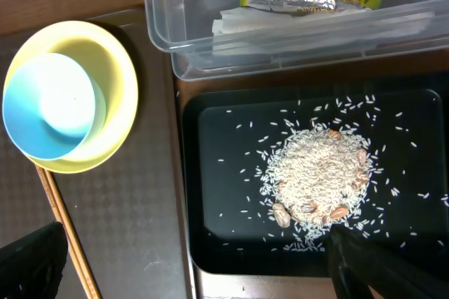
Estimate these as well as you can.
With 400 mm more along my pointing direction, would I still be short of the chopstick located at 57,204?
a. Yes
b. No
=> b.
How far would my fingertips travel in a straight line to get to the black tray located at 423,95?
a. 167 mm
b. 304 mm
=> b.
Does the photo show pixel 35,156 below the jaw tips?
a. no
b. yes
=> a.
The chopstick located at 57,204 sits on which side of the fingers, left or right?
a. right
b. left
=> b.
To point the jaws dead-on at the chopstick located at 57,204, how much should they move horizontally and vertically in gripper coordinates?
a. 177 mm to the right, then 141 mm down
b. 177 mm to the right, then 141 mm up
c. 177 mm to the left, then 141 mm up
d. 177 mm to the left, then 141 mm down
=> d.
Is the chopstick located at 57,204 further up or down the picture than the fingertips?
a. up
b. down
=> a.
